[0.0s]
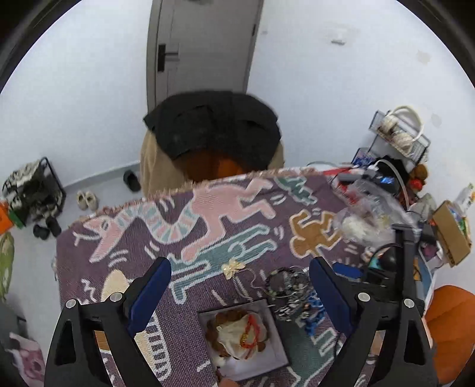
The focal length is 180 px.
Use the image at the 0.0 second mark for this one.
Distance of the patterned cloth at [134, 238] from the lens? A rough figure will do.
323 millimetres

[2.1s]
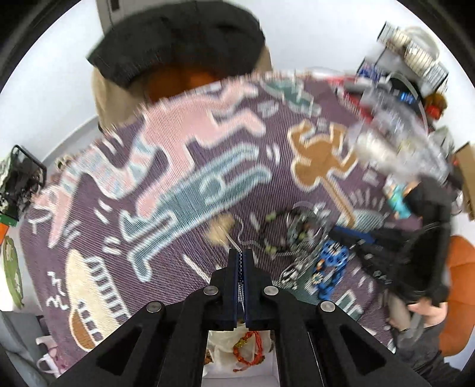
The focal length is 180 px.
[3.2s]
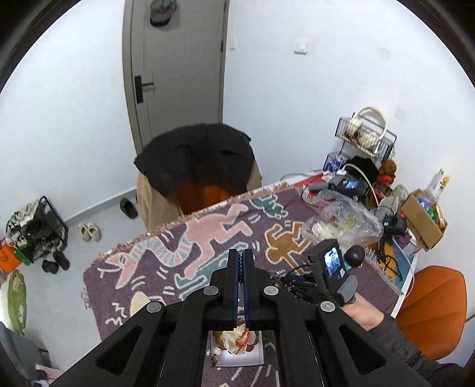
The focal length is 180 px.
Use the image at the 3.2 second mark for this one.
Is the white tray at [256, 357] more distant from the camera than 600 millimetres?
no

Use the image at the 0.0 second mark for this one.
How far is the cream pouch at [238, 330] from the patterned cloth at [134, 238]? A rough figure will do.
261 millimetres

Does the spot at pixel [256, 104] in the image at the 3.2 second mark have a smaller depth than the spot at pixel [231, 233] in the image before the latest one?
no

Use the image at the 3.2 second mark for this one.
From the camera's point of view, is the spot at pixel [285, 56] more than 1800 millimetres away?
no

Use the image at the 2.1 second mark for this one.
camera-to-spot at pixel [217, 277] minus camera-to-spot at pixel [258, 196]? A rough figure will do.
-144 millimetres

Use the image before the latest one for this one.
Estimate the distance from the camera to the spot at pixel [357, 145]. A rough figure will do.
262 millimetres

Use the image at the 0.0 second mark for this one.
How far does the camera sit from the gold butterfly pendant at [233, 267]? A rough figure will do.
321 millimetres

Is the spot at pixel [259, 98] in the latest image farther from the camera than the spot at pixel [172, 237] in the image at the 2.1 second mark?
yes

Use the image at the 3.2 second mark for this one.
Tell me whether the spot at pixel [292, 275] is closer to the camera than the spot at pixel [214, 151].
yes

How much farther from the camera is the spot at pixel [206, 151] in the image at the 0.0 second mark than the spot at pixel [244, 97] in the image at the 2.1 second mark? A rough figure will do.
358 millimetres

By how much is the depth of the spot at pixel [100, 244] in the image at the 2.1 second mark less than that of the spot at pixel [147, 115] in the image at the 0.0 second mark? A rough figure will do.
297 millimetres

